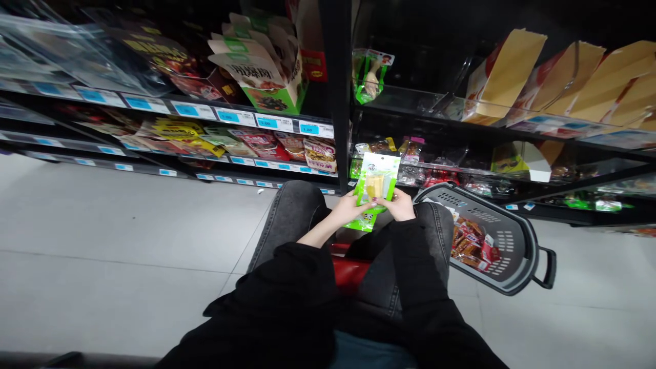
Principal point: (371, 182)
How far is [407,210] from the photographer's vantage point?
0.349 meters

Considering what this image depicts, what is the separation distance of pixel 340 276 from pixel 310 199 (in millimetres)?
266

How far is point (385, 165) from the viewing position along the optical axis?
0.373 m

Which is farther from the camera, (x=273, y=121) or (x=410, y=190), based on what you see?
(x=410, y=190)

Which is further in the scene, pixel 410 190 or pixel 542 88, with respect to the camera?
pixel 410 190

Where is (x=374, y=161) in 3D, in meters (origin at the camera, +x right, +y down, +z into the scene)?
(0.007, -0.063, 0.367)

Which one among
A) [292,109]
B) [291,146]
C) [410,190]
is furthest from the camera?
[410,190]

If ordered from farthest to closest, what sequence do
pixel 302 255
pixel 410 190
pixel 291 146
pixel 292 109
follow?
1. pixel 410 190
2. pixel 291 146
3. pixel 292 109
4. pixel 302 255

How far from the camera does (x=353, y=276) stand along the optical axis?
407 mm

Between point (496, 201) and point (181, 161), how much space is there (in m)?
1.713

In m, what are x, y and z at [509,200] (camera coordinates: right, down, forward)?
(0.798, 0.133, 0.953)

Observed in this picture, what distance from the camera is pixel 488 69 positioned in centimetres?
35.0

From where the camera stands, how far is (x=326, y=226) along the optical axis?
12.69 inches

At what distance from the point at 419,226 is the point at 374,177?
16.8cm

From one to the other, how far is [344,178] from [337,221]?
0.349 m

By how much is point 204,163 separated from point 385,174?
1022 mm

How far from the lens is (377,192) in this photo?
37.4cm

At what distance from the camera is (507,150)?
65.0 centimetres

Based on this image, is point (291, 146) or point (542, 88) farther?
point (291, 146)

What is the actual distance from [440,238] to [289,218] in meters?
0.342

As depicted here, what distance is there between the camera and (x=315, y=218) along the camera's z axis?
380 millimetres

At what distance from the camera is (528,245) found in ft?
2.088

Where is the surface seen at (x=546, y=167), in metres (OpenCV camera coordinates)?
(0.591, -0.070, 0.558)
